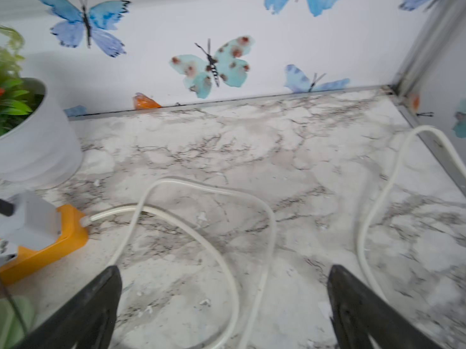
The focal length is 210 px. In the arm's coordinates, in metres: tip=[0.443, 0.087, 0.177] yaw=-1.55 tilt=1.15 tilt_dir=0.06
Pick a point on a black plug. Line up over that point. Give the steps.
Black plug: at (4, 208)
Where the gripper would land: (230, 317)
Offset right in the picture: about -0.220 m
Offset up in the picture: about 0.075 m
Picture right, in the arm's axes = (cos(yaw), sin(yaw)) = (cos(-1.55), sin(-1.55)) = (0.021, -1.000)
Picture up, in the arm's axes = (-sin(yaw), cos(yaw)) = (1.000, 0.021)
Move = offset right * picture right + offset up * picture up = -0.220 * (0.021, -1.000) + 0.075 * (1.000, 0.021) = (0.070, 0.222) m
New position = tip + move = (0.443, 0.087) + (0.070, 0.222) = (0.513, 0.309) m
Length of the move = sqrt(0.070^2 + 0.222^2) = 0.233 m
Lined up before moving (within 0.02 m)? 0.233 >= 0.02, so no
